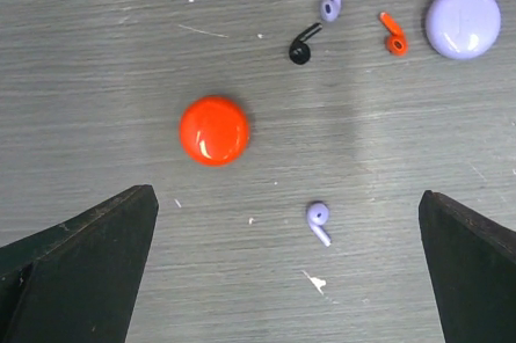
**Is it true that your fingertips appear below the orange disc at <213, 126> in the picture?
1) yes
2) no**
1

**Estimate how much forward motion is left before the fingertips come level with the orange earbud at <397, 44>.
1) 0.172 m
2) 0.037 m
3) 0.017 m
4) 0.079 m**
1

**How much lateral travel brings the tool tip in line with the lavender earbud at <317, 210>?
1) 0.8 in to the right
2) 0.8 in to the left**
1

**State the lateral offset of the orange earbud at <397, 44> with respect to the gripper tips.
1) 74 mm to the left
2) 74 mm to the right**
2

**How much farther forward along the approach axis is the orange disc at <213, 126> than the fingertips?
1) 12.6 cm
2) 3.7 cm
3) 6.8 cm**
1

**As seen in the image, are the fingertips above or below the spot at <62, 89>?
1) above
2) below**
2

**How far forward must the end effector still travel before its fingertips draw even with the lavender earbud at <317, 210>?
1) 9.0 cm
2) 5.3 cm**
1

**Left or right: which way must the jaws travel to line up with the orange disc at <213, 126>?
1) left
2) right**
1

